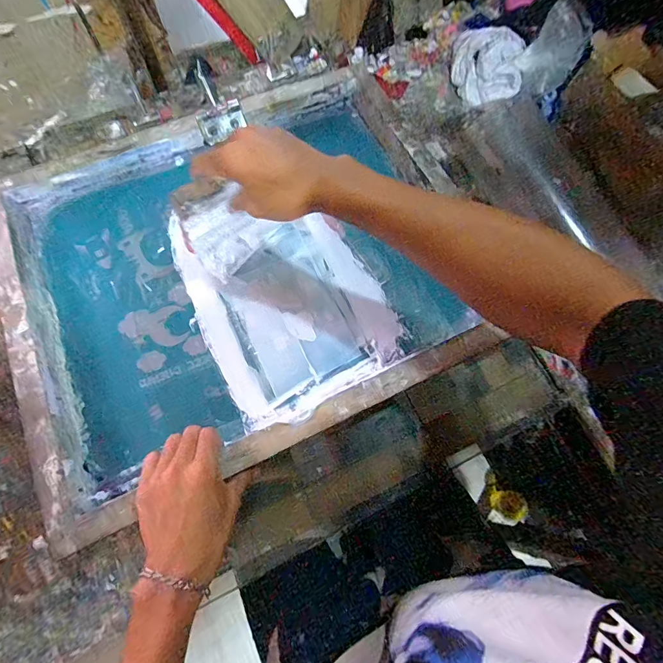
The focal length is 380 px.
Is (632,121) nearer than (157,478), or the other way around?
(157,478)

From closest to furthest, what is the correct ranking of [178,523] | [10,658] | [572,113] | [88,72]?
[178,523] → [10,658] → [88,72] → [572,113]

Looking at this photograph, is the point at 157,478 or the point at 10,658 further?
the point at 10,658

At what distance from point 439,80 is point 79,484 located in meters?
0.732

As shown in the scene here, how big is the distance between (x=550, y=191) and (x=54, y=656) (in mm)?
749

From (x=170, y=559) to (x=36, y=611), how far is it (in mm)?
233

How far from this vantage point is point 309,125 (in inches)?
21.84

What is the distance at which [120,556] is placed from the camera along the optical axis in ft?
1.368

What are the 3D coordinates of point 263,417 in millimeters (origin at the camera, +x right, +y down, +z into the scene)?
(-76, 94, 421)

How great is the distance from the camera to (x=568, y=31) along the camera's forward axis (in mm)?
496

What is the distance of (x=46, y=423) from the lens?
36.8 centimetres

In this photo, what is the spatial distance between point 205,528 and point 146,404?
17.0 centimetres

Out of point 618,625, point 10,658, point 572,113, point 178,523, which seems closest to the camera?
point 618,625

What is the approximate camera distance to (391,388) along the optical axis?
40.5cm

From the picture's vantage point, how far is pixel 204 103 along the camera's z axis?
0.494 m

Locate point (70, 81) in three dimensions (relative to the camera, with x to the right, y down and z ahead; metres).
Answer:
(-0.379, -0.363, 0.515)

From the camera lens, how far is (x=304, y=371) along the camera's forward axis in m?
0.443

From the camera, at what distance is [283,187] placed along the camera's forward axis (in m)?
0.315

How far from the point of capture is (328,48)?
74.2 cm

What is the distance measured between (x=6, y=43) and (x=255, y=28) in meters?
0.369

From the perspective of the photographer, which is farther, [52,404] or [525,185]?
[525,185]

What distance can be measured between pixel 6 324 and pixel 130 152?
0.844ft

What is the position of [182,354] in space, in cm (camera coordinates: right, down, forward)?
(-17.6, 2.6, 43.8)
